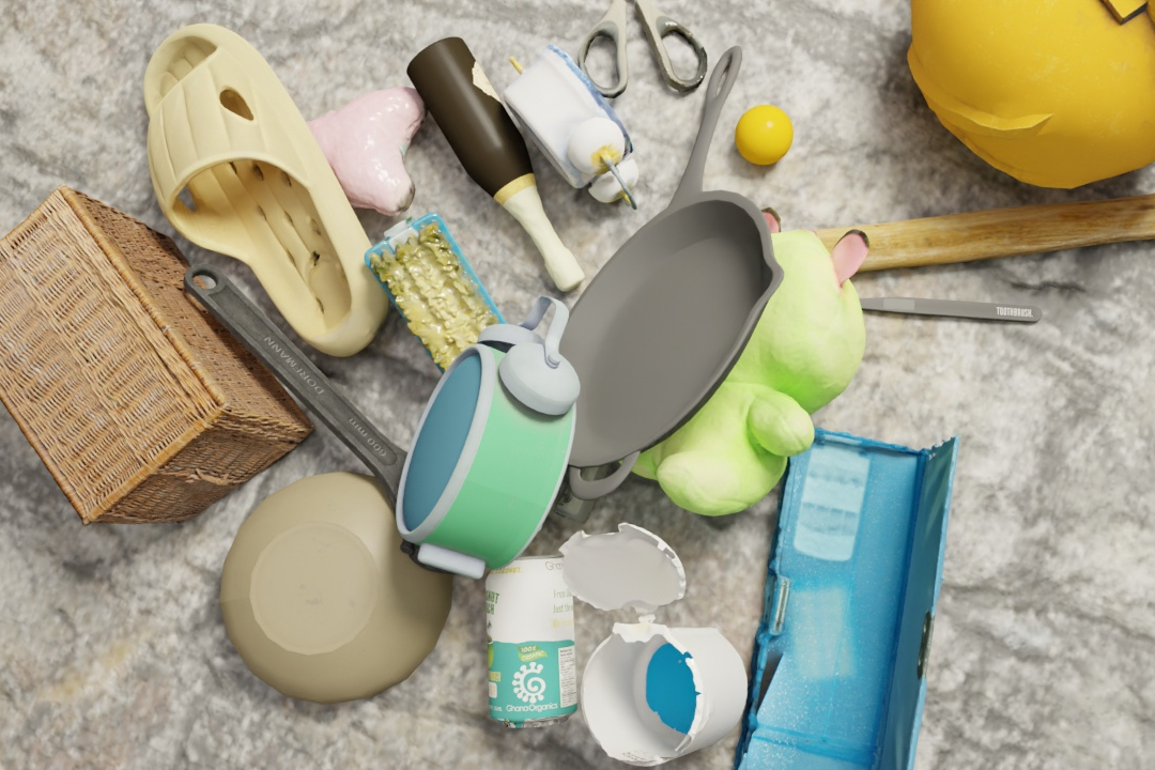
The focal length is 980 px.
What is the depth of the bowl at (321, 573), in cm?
63.1
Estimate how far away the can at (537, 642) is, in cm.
61.7
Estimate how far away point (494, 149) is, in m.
0.649
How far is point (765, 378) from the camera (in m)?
0.557
